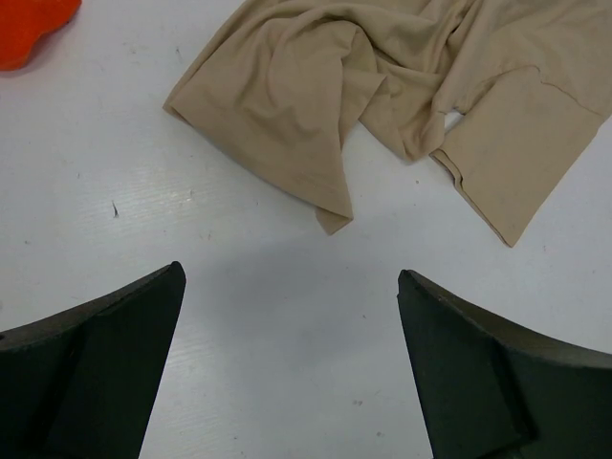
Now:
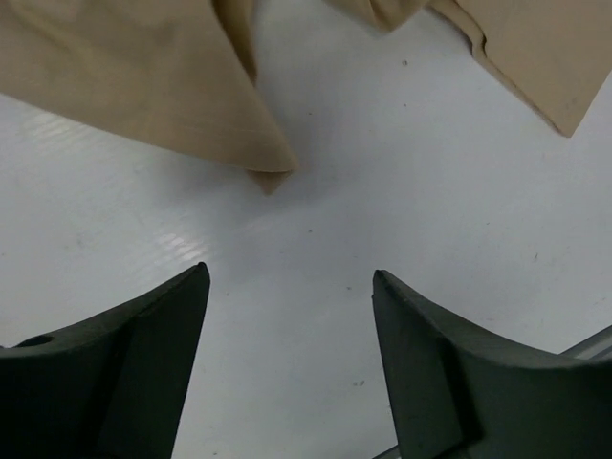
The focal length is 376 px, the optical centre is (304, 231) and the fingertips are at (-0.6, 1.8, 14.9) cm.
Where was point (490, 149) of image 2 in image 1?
[462, 244]
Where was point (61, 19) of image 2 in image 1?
[260, 118]
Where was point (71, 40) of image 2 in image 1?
[258, 128]
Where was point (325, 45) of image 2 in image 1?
[376, 162]
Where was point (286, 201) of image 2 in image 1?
[337, 243]
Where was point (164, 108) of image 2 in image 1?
[292, 169]
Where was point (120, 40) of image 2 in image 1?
[283, 132]
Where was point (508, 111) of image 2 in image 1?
[474, 223]
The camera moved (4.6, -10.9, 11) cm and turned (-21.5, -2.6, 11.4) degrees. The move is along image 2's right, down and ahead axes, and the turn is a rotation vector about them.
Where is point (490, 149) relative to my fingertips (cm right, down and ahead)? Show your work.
In image 1: (462, 244)
Lens distortion: small
With the camera's turn undone = (462, 244) rotated by (21.5, 2.6, -11.4) degrees = (480, 59)
Parallax in y = 59 - 149 = -90 px
Pixels from centre = 59 - 231 = -172 px
Depth = (focal length * move down - pixels from centre * move ahead) / parallax = (376 * (-10.9) - (-172) * 11) / (-90) = (-4098.4 - (-1892)) / (-90) = -2206.4 / (-90) = 24.5 cm
Right of the camera = (x - centre x) * depth / focal length = (490 - 304) * 24.5 / 376 = 12.1 cm
Down from the camera = (y - centre y) * depth / focal length = (149 - 231) * 24.5 / 376 = -5.3 cm
From the fingertips = (right, down, depth) - fingertips = (12.1, -5.3, 24.5) - (-0.6, 1.8, 14.9) = (12.7, -7.1, 9.6) cm
If I closed now, would that point be between the fingertips? no
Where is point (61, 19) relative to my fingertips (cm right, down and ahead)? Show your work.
In image 1: (260, 118)
Lens distortion: small
With the camera's turn undone = (260, 118) rotated by (21.5, 2.6, -11.4) degrees = (228, -50)
Parallax in x = 228 - 61 = 167 px
Pixels from centre = 228 - 304 = -76 px
Depth = (focal length * move right - pixels from centre * move ahead) / parallax = (376 * 4.6 - (-76) * 11) / 167 = (1729.6 - (-836)) / 167 = 2565.6 / 167 = 15.4 cm
Right of the camera: about -10.1 cm
Down from the camera: about -8.8 cm
From the fingertips = (right, down, depth) - fingertips = (-10.1, -8.8, 15.4) - (-0.6, 1.8, 14.9) = (-9.5, -10.6, 0.5) cm
If I closed now, would that point be between the fingertips? no
